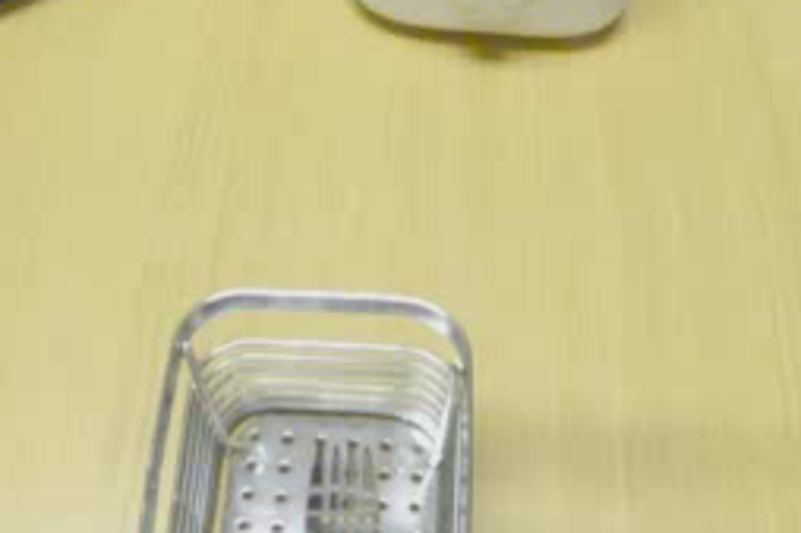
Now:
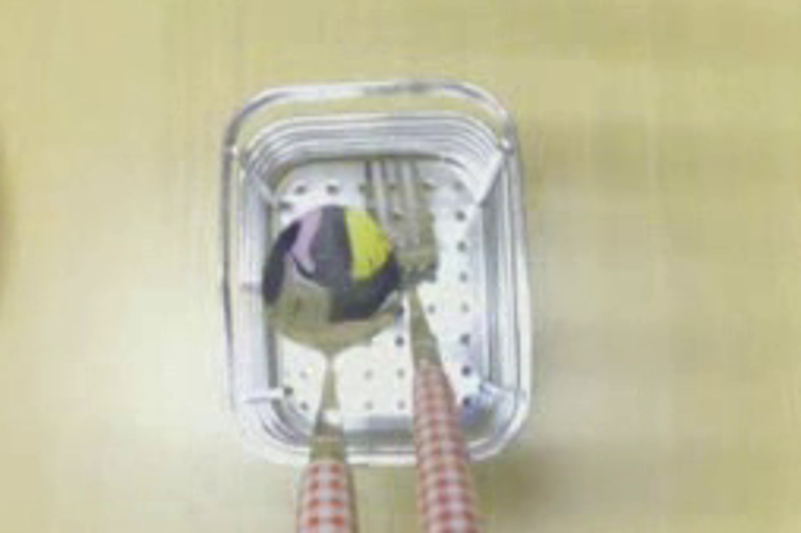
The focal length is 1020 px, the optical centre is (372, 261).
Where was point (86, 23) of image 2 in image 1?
[66, 257]
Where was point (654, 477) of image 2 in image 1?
out of view
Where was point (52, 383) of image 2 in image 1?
out of view
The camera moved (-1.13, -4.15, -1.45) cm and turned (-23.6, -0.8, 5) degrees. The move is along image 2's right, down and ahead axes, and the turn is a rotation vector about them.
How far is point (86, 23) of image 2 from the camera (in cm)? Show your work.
Match in image 1: (66, 257)
Lens distortion: too large to triangulate
Depth by eye ≈ 37.0 cm
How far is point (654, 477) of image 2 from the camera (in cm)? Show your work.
Match in image 1: out of view, so can't triangulate
Depth by eye ≈ 33.3 cm
